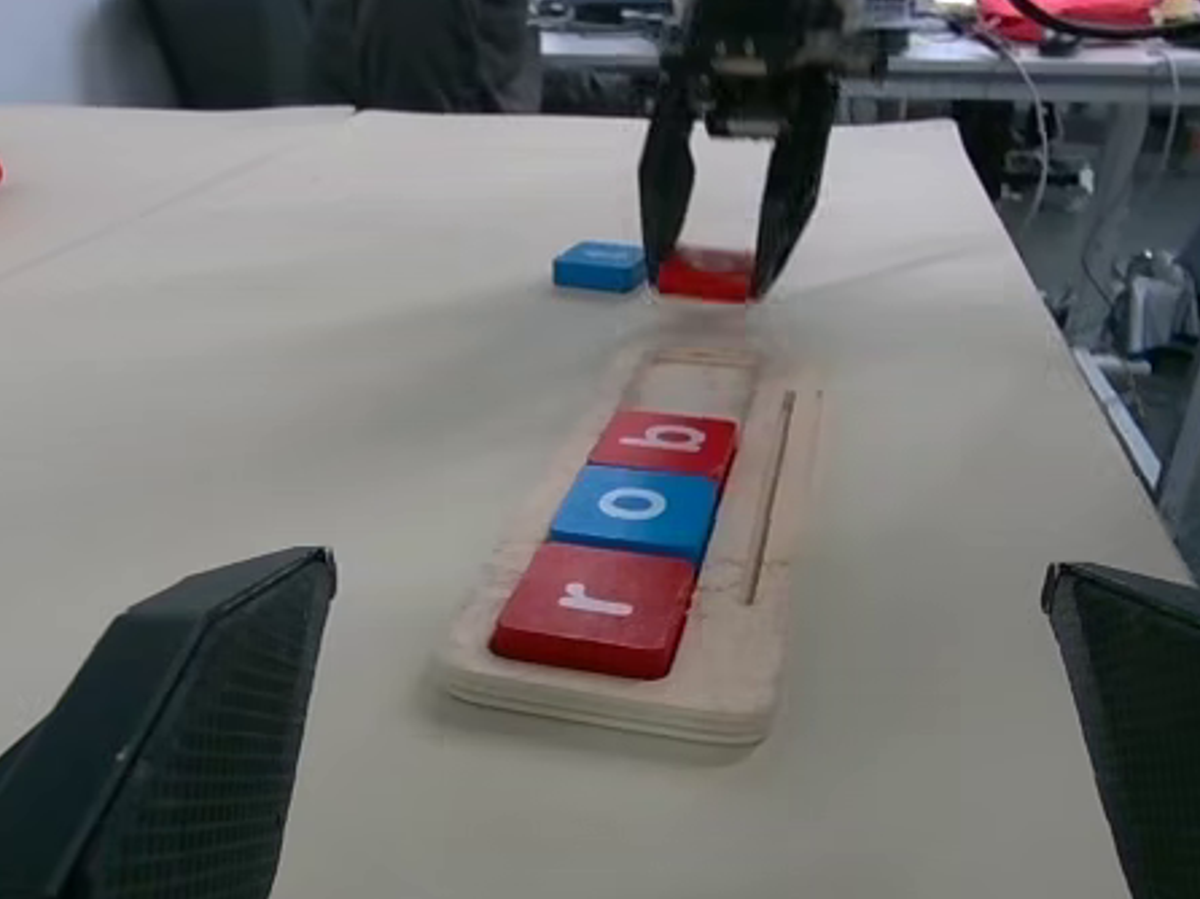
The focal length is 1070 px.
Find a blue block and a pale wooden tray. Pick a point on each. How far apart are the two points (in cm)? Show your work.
Blue block: pixel (649, 512), depth ~ 21.4 cm
Pale wooden tray: pixel (714, 695), depth ~ 16.9 cm
Gap across the image ~ 3.1 cm
Depth gap = 21.4 - 16.9 = 4.5 cm
Distance = sqrt(gap across the image**2 + depth gap**2) = sqrt(3.1**2 + 4.5**2) = 5.5 cm
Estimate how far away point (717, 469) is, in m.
0.234
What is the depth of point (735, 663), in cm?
17.6
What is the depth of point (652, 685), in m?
0.172
